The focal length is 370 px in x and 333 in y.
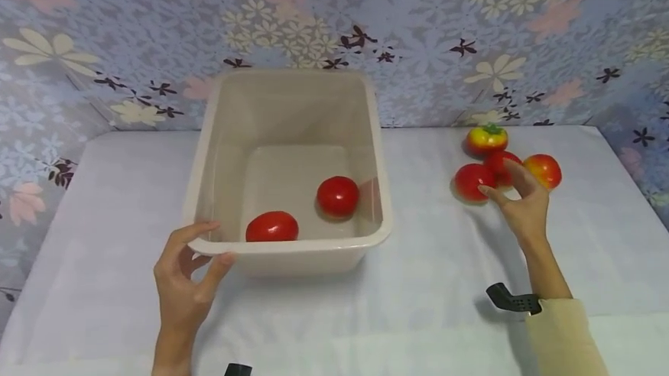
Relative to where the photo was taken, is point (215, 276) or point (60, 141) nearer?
point (215, 276)

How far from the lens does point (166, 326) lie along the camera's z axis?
401 mm

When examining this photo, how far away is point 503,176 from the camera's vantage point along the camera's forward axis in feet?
2.039

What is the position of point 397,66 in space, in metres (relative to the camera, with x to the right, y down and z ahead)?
(0.096, -0.205, 0.549)

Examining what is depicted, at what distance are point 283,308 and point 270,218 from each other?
14.0 centimetres

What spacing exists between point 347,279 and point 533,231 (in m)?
0.269

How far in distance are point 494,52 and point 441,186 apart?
26.0 cm

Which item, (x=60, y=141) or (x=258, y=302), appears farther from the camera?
(x=60, y=141)

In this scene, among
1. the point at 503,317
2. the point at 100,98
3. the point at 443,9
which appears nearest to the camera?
the point at 443,9

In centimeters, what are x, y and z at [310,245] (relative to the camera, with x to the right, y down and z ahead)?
(-2.7, 7.4, 43.4)

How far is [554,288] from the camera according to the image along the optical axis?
17.46 inches

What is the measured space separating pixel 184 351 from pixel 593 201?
70.5 centimetres

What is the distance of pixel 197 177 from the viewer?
443mm

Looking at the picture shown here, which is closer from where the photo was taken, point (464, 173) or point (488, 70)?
point (488, 70)

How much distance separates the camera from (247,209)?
2.023ft

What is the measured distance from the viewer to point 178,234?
0.388m

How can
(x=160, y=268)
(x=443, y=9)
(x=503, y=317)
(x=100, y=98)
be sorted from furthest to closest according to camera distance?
(x=100, y=98)
(x=503, y=317)
(x=443, y=9)
(x=160, y=268)

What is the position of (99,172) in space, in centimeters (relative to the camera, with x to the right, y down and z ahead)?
(-38.9, -2.9, 65.2)

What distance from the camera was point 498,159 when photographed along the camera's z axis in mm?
630

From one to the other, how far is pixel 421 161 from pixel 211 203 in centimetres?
39.3

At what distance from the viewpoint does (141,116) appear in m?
0.665

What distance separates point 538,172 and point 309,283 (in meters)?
0.421

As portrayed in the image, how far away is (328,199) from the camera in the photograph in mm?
587
